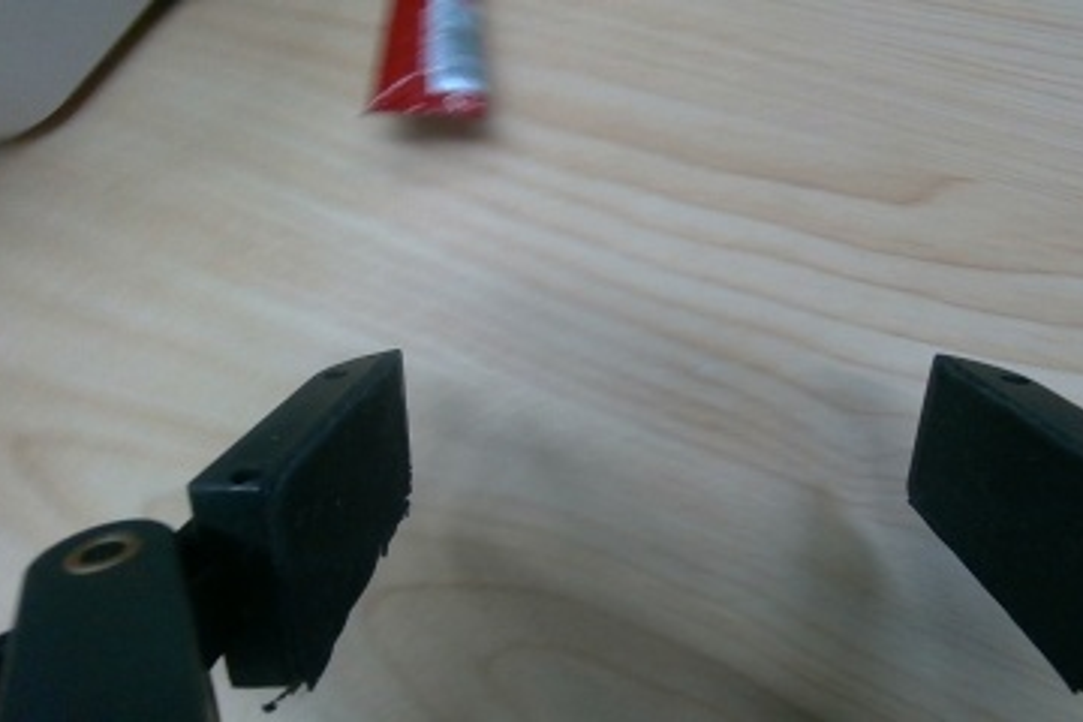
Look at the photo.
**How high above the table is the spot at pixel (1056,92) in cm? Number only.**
0.0

